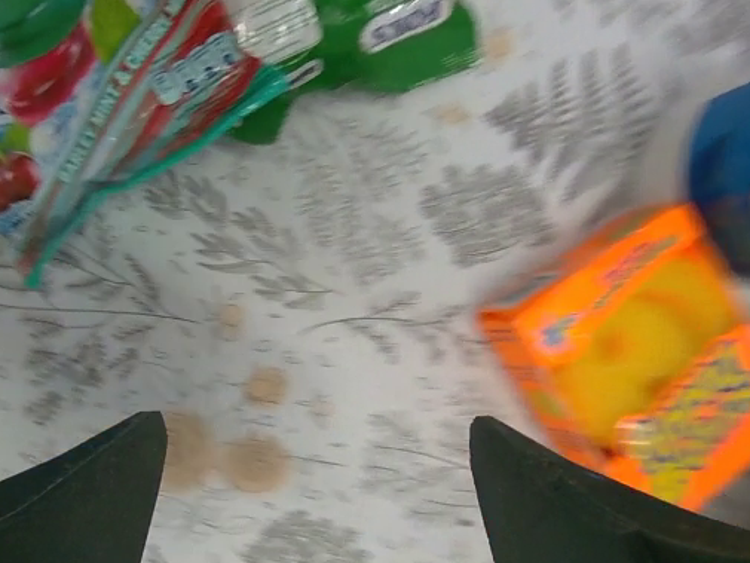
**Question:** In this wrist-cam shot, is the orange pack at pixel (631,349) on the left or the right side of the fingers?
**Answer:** From what I can see, right.

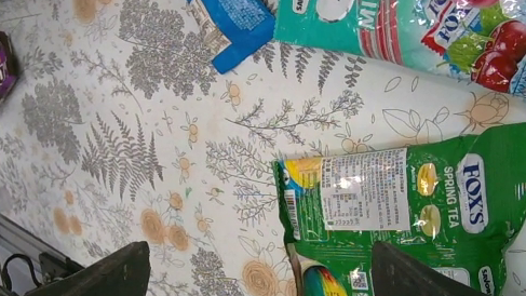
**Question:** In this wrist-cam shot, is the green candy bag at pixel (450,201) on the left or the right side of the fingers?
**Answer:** From what I can see, right.

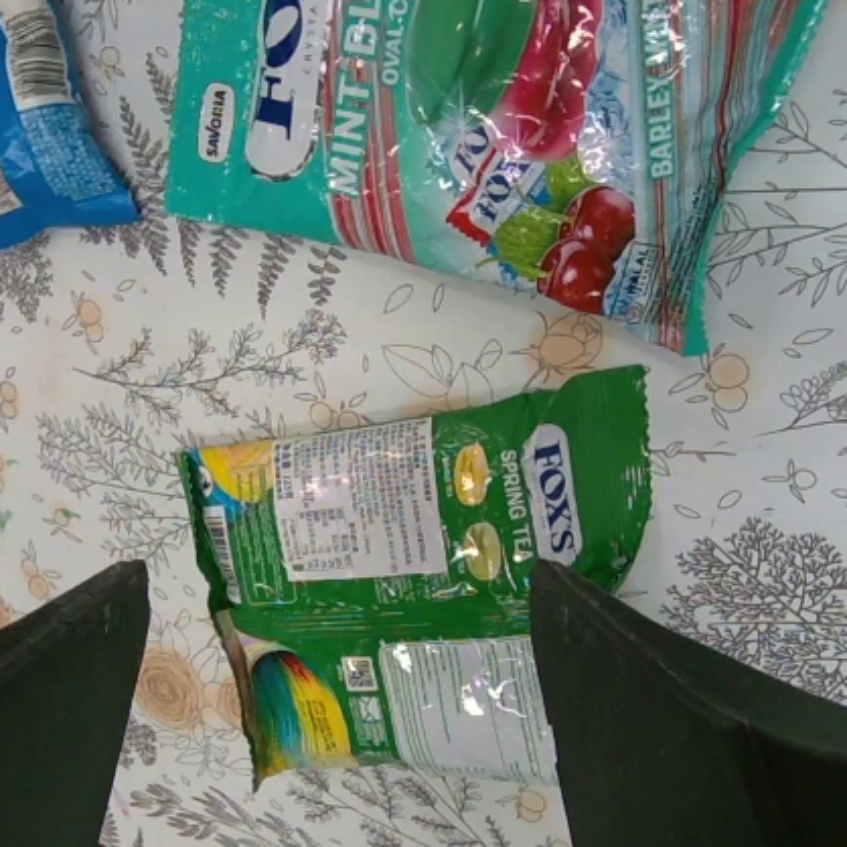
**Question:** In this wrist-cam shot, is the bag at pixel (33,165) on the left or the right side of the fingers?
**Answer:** From what I can see, left.

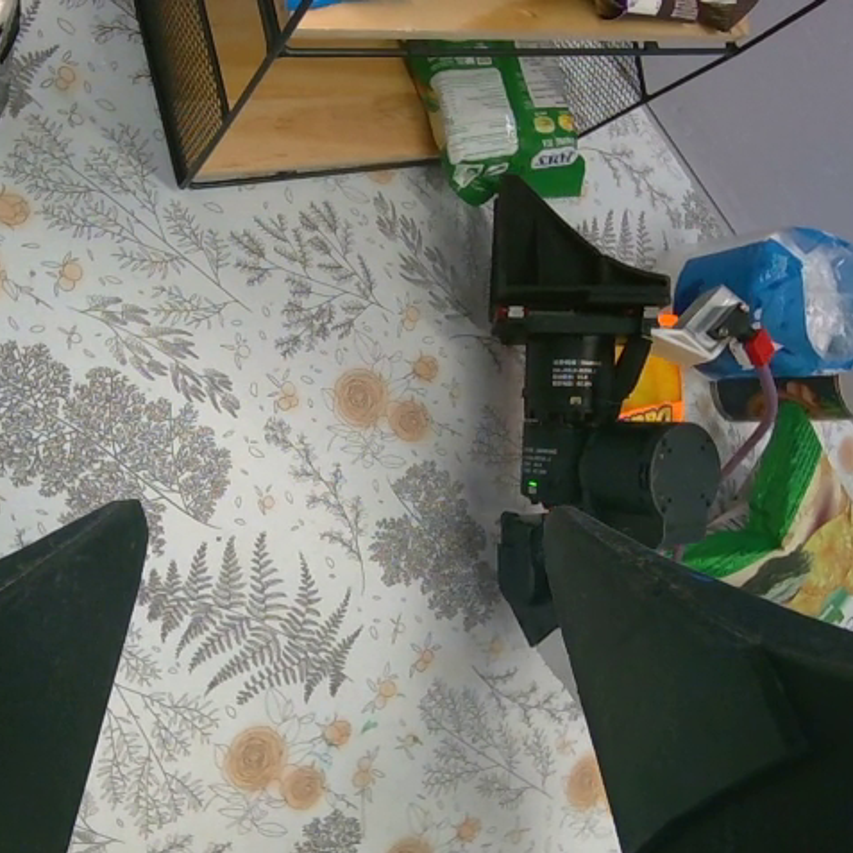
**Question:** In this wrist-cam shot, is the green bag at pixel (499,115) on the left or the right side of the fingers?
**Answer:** From what I can see, right.

